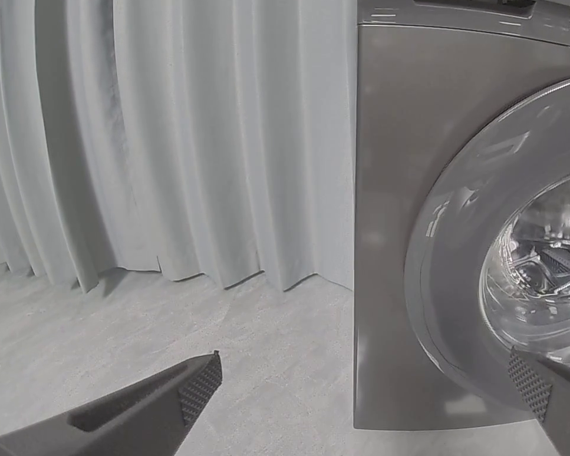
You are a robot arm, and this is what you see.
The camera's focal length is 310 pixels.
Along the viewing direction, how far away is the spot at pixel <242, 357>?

0.794 meters.

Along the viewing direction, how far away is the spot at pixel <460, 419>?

0.483 meters.

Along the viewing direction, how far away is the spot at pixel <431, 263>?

0.307 meters.

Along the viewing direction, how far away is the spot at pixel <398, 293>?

0.363 meters.

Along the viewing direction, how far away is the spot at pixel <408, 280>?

0.325 meters.

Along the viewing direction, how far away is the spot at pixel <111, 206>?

0.999 meters.

